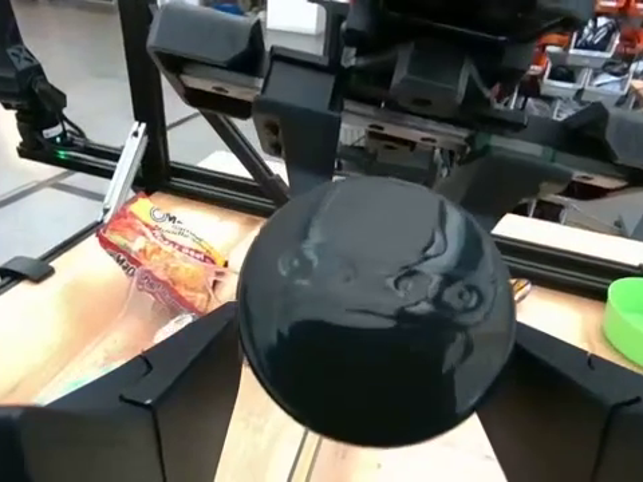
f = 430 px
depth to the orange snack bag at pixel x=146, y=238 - 42.6 centimetres.
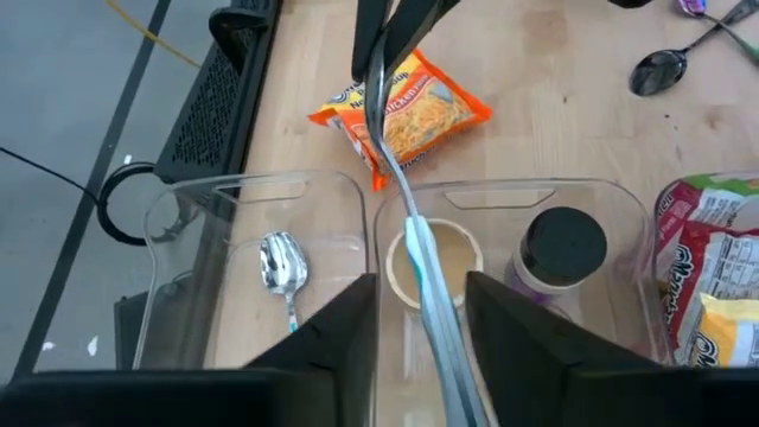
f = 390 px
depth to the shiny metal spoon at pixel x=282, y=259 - 34.0 centimetres.
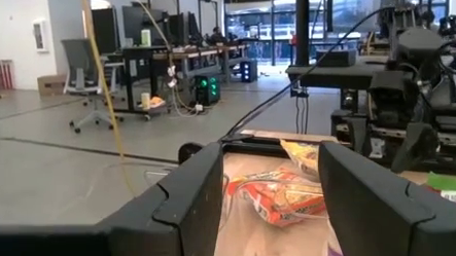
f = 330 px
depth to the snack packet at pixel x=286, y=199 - 46.5 centimetres.
